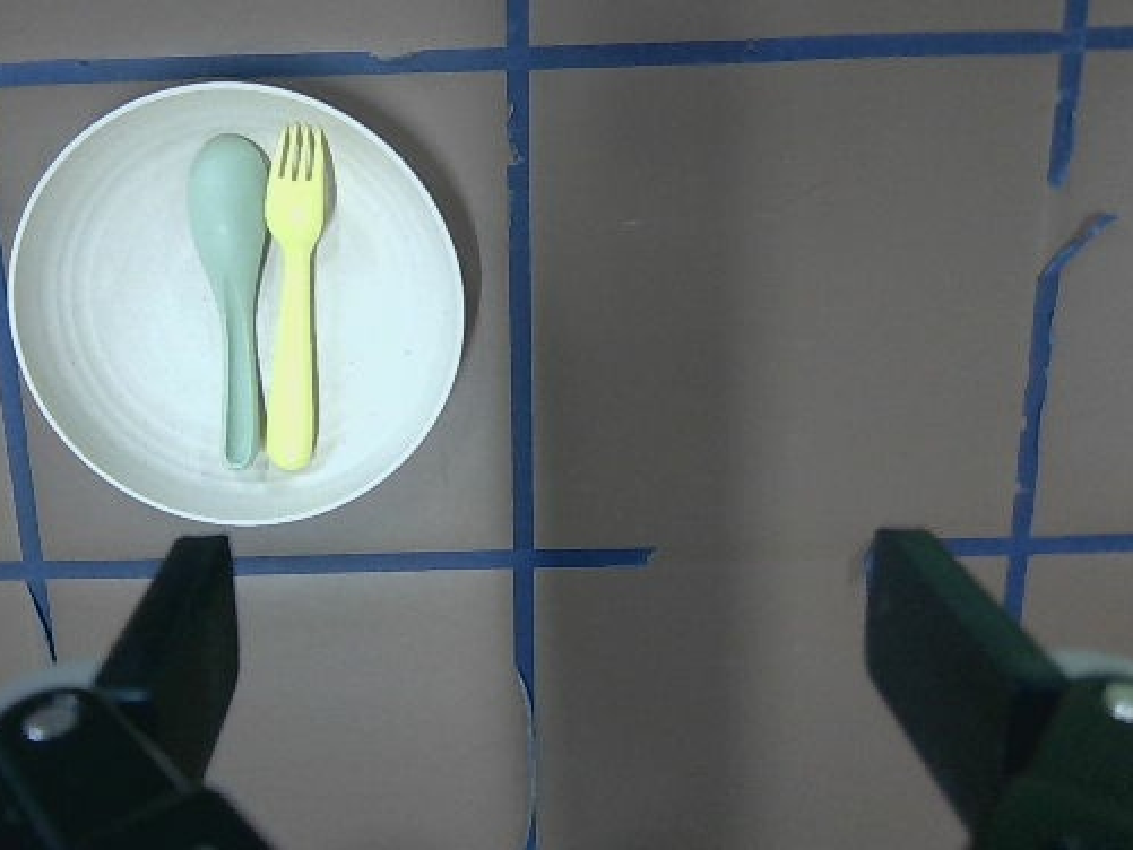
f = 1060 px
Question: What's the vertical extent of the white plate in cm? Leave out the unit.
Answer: 2.3

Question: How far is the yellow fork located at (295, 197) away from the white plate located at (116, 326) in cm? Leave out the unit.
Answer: 10.8

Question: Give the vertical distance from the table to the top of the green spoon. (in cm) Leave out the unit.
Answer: 2.1

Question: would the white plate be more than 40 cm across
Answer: No.

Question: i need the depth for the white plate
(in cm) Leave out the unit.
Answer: 48.5

